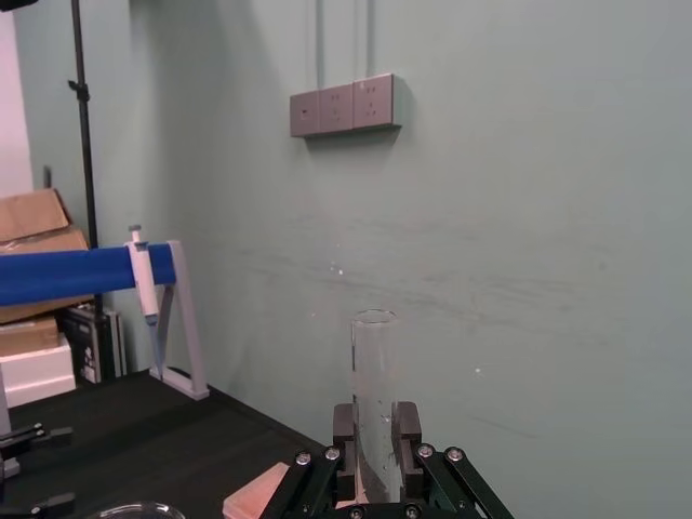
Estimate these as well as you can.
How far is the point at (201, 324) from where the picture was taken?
52.4 in
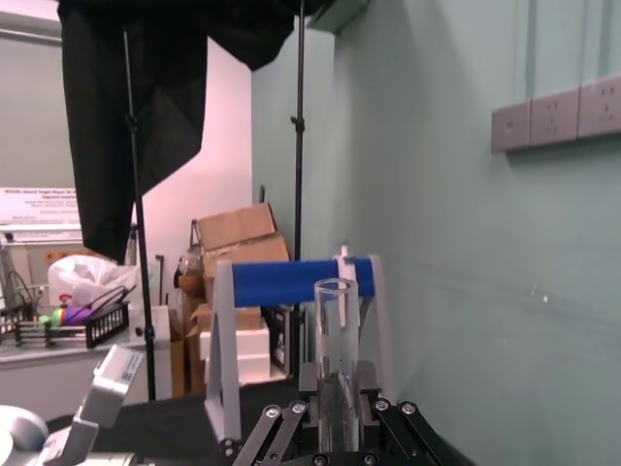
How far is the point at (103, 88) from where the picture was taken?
40.1 in
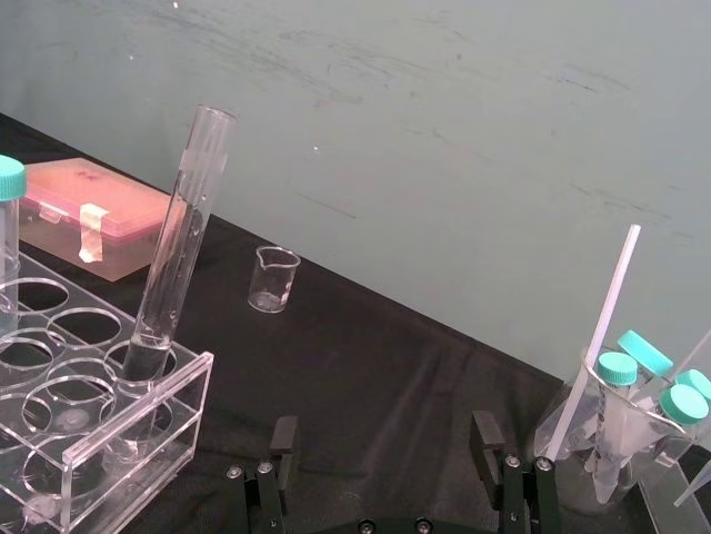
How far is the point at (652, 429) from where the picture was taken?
10.5 in
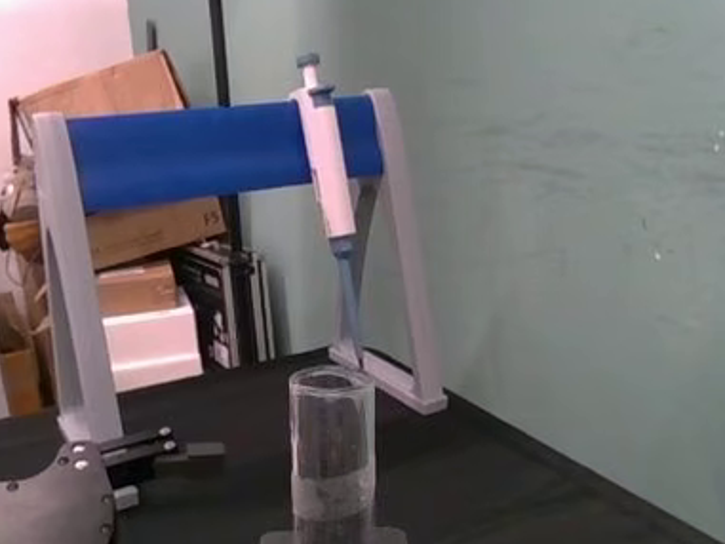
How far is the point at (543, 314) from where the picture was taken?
39.3 in
